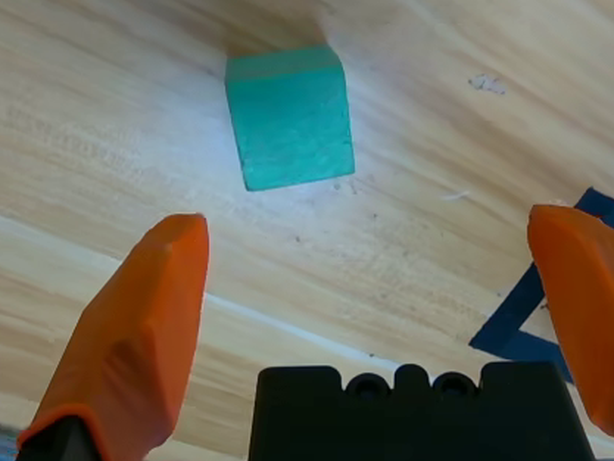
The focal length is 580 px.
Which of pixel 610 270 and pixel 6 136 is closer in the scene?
pixel 610 270

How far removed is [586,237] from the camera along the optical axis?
0.384 feet

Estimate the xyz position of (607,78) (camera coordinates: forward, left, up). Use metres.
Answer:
(0.246, -0.133, 0.067)

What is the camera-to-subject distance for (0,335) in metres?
0.273

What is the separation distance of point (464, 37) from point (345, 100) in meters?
0.071

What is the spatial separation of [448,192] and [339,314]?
81 millimetres

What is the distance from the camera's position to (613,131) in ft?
0.848

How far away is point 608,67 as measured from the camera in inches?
9.58

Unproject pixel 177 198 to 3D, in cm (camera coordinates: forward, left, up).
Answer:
(25.1, 5.5, 1.4)

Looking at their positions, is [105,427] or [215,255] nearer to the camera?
[105,427]

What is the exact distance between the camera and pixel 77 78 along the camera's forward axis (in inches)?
8.78

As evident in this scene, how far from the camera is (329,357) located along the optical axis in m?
0.301

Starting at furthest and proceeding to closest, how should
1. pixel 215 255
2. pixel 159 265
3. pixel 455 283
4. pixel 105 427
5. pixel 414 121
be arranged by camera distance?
pixel 455 283 > pixel 215 255 > pixel 414 121 > pixel 159 265 > pixel 105 427

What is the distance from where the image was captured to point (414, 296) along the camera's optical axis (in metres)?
0.290

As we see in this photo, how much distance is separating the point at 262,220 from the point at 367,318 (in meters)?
0.077

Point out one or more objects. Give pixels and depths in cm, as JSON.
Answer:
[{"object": "green cube", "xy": [289, 115], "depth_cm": 19.7}]

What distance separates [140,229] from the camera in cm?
25.6

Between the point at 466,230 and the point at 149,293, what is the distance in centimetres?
20.1
